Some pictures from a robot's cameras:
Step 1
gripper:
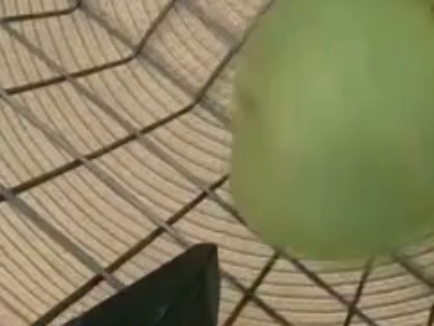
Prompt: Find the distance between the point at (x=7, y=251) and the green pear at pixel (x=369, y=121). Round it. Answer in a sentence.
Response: The point at (x=7, y=251) and the green pear at pixel (x=369, y=121) sit about 0.17 m from each other.

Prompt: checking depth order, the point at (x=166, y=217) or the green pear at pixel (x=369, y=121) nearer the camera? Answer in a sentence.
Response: Out of the point at (x=166, y=217) and the green pear at pixel (x=369, y=121), closest to the camera is the green pear at pixel (x=369, y=121).

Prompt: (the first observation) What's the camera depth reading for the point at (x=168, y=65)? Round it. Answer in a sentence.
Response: The distance between the lens and the point at (x=168, y=65) is 0.22 m.

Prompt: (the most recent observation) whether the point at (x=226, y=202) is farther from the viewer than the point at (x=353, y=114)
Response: Yes

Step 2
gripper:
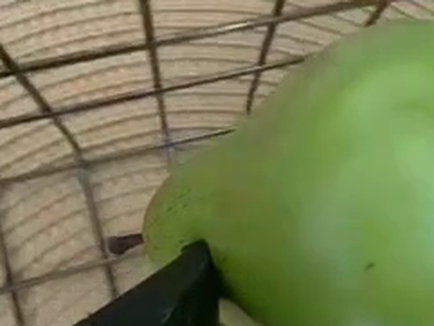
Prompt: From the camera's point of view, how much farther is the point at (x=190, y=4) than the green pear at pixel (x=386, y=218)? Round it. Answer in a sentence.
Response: Compared with the green pear at pixel (x=386, y=218), the point at (x=190, y=4) is farther from the lens by 0.11 m.

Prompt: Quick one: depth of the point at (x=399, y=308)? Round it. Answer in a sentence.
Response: In this image, the depth of the point at (x=399, y=308) is roughly 0.08 m.

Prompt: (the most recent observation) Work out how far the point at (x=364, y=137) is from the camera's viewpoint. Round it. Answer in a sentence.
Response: The distance between the lens and the point at (x=364, y=137) is 0.08 m.

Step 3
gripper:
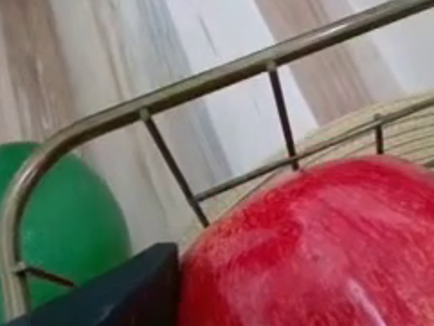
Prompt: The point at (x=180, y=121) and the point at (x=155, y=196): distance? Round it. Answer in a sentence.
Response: The point at (x=155, y=196) lies at a distance from the point at (x=180, y=121) of about 0.04 m.

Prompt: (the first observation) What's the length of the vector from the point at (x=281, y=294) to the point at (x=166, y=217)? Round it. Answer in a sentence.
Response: The straight-line distance between the point at (x=281, y=294) and the point at (x=166, y=217) is 0.05 m.

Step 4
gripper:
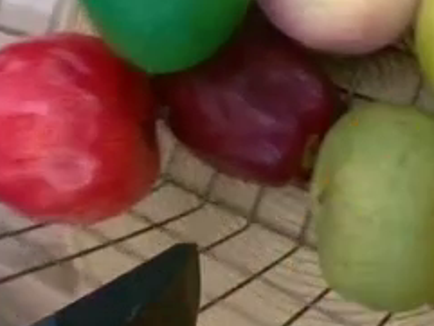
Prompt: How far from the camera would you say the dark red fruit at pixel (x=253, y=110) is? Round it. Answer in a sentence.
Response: From the viewpoint of this photo, the dark red fruit at pixel (x=253, y=110) is 0.23 m away.

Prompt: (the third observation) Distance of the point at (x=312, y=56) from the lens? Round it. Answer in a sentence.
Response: The camera is separated from the point at (x=312, y=56) by 0.29 m.

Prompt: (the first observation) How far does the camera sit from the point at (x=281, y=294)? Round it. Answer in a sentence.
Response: The z-distance from the camera to the point at (x=281, y=294) is 0.21 m.

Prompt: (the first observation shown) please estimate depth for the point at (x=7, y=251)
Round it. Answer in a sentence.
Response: The z-distance from the camera to the point at (x=7, y=251) is 0.24 m.

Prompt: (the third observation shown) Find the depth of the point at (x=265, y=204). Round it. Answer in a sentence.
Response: The range from the camera to the point at (x=265, y=204) is 0.10 m.

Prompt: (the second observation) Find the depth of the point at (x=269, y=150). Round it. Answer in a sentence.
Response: Seen from the camera, the point at (x=269, y=150) lies at a depth of 0.09 m.

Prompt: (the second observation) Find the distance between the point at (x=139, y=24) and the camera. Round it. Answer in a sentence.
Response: From where the picture was taken, the point at (x=139, y=24) is about 0.18 m away.

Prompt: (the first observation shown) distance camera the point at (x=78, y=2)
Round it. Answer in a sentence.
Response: The point at (x=78, y=2) appears at a camera distance of 0.22 m.

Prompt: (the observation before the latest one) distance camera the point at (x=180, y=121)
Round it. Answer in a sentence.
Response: The point at (x=180, y=121) has a depth from the camera of 0.28 m.

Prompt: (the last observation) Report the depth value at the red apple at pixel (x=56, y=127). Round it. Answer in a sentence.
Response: The z-distance from the camera to the red apple at pixel (x=56, y=127) is 0.22 m.

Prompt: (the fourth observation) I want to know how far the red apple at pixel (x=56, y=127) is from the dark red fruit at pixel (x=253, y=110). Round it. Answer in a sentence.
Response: A string stretched from the red apple at pixel (x=56, y=127) to the dark red fruit at pixel (x=253, y=110) would measure 0.07 m.

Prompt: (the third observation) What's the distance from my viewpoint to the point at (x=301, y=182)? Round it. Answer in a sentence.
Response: Judging by eye, the point at (x=301, y=182) is 0.10 m from the camera.

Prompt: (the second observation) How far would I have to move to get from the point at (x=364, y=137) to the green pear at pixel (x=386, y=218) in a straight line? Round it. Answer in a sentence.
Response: The estimated distance from the green pear at pixel (x=386, y=218) to the point at (x=364, y=137) is 0.01 m.

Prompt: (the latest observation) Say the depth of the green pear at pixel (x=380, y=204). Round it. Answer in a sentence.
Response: In camera coordinates, the green pear at pixel (x=380, y=204) has a depth of 0.19 m.

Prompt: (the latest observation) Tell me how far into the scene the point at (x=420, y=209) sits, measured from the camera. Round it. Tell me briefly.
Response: The point at (x=420, y=209) is at a depth of 0.19 m.

